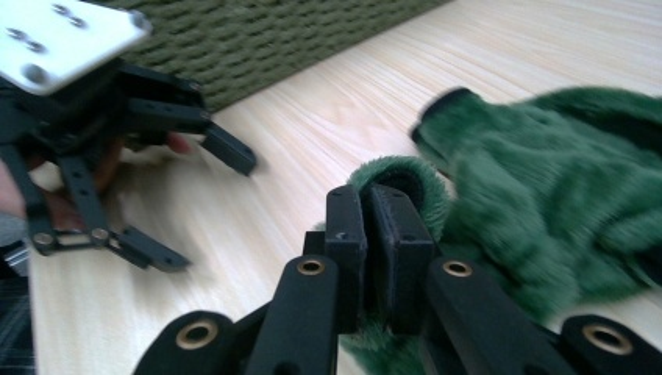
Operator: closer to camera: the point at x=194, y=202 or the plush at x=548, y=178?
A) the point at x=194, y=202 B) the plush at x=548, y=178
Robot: B
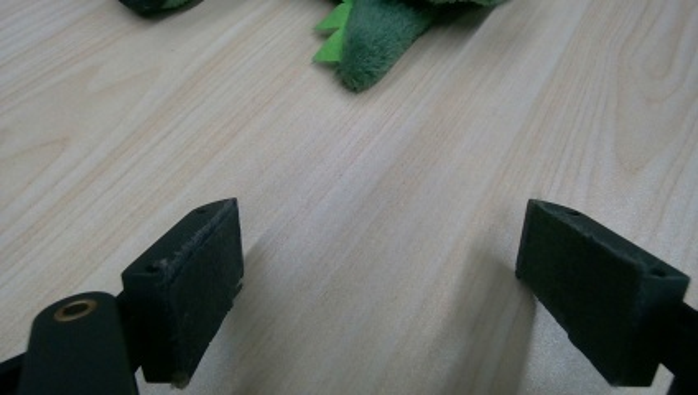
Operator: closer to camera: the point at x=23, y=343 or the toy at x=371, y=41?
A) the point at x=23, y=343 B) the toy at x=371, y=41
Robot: A
